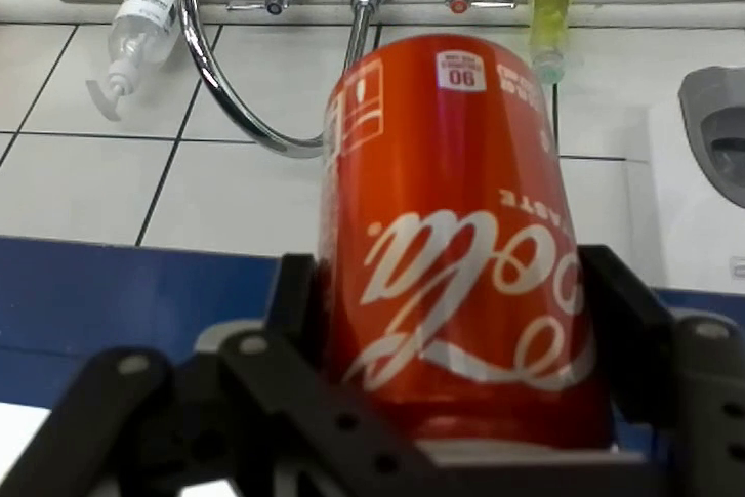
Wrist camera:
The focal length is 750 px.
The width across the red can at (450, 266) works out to 51 mm.
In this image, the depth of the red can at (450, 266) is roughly 135 mm.
